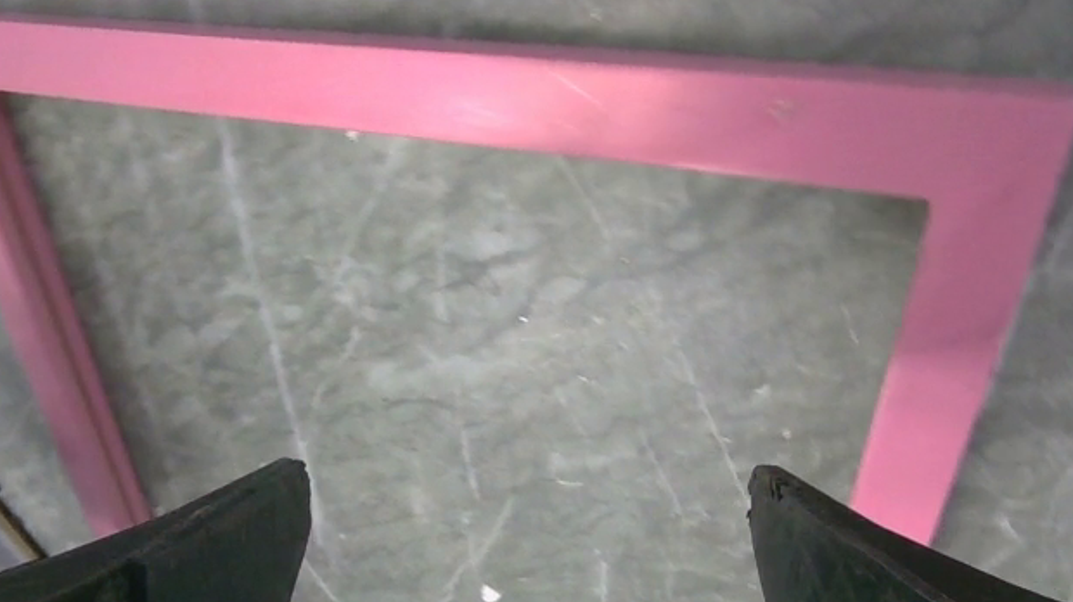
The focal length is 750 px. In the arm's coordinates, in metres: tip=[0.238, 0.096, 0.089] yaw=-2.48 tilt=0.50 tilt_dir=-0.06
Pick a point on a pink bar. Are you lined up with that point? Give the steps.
Pink bar: at (956, 140)
Going straight down, the gripper lands at: (645, 307)
Error right in the picture ≈ 0.065 m
Error up in the picture ≈ 0.059 m
Picture right, in the arm's axes = (cos(yaw), sin(yaw)) = (cos(-2.48), sin(-2.48)) = (-0.789, -0.614)
Picture up, in the arm's axes = (-sin(yaw), cos(yaw)) = (0.614, -0.789)
Move = error right × picture right + error up × picture up = 0.065 × (-0.789, -0.614) + 0.059 × (0.614, -0.789) = (-0.015, -0.086) m
Goal = tip + move = (0.238, 0.096) + (-0.015, -0.086) = (0.223, 0.010) m
Distance to move = √((-0.015)² + (-0.086)²) = 0.087 m
Lined up (within 0.02 m)? 0.087 ≥ 0.02, so no
